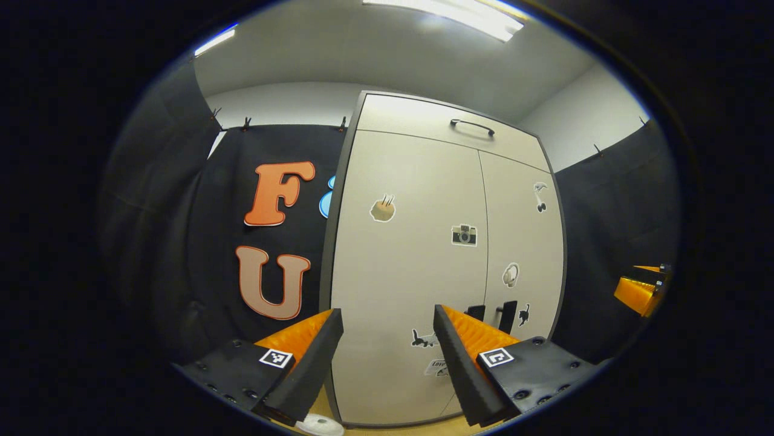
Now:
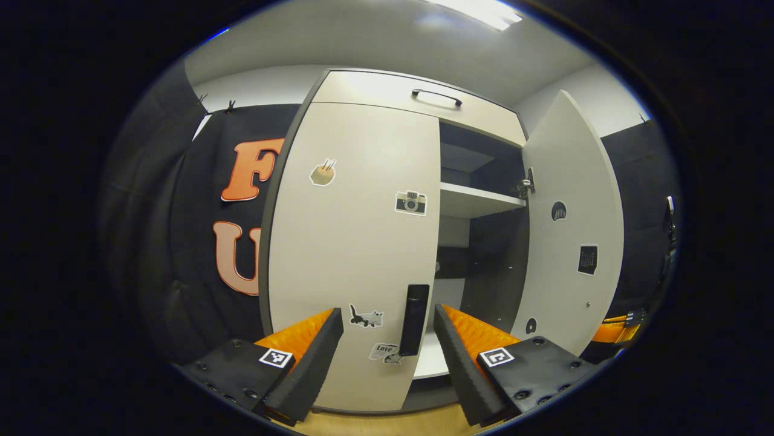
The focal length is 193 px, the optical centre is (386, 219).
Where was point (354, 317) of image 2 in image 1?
[416, 340]
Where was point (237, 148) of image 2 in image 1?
[258, 169]
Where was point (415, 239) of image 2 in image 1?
[470, 268]
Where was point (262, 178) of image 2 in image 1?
[288, 203]
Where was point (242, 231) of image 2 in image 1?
[268, 257]
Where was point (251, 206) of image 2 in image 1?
[278, 232]
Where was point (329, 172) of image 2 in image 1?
[389, 207]
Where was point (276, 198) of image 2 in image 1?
[336, 233]
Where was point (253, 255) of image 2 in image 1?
[282, 282]
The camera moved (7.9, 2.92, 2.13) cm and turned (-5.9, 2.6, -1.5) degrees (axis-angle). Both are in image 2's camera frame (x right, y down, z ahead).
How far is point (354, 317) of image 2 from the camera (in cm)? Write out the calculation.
Same point in image 1: (416, 340)
Lens distortion: too large to triangulate
Depth by eye ≈ 25.6 cm
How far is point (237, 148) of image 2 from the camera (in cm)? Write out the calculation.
Same point in image 1: (258, 169)
Lens distortion: too large to triangulate
Depth by eye ≈ 61.3 cm
